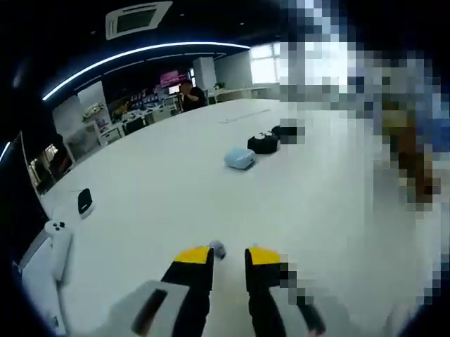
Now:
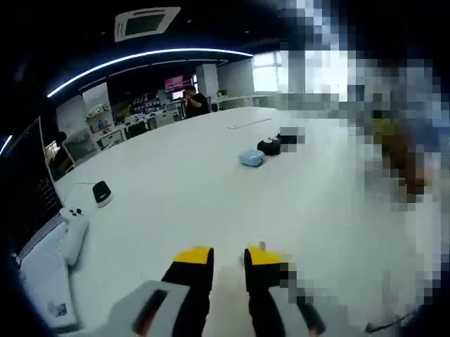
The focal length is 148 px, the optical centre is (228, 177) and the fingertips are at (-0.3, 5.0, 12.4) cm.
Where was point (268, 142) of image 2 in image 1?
[261, 139]
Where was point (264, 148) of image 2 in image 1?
[255, 146]
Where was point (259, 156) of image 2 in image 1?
[248, 156]
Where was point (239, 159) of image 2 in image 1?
[226, 161]
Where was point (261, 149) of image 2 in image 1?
[252, 148]
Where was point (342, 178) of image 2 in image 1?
[345, 176]
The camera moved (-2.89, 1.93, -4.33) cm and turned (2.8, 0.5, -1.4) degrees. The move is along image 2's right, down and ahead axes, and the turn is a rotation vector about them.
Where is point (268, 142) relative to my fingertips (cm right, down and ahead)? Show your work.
Same point in image 1: (261, 139)
Lens distortion: small
With the camera's turn undone = (261, 139) rotated by (-2.8, -0.5, 1.4) degrees = (260, 147)
Disparity in x = 260 − 268 = -8 px, too small to triangulate
Estimated depth ≈ 33.4 cm
Right of the camera ≈ 9.6 cm
Down from the camera ≈ -8.3 cm
Offset = (right, down, depth) − fingertips = (9.6, -8.3, 33.4) − (-0.3, 5.0, 12.4) = (9.9, -13.3, 21.0) cm
Between the fingers? no
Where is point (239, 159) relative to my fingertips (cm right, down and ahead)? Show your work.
Same point in image 1: (226, 161)
Lens distortion: small
With the camera's turn undone = (226, 161) rotated by (-2.8, -0.5, 1.4) degrees = (225, 168)
Disparity in x = 225 − 239 = -14 px
Pixels from centre = 225 − 228 = -3 px
Depth = (focal length × move right − pixels from centre × move ahead) ÷ disparity = (148 × (-2.89) − (-3) × (-4.33)) ÷ (-14) = (-427.72 − 12.99) ÷ (-14) = -440.71 ÷ (-14) = 31.5 cm
Right of the camera ≈ 2.4 cm
Down from the camera ≈ -4.1 cm
Offset = (right, down, depth) − fingertips = (2.4, -4.1, 31.5) − (-0.3, 5.0, 12.4) = (2.7, -9.1, 19.1) cm
Between the fingers? no
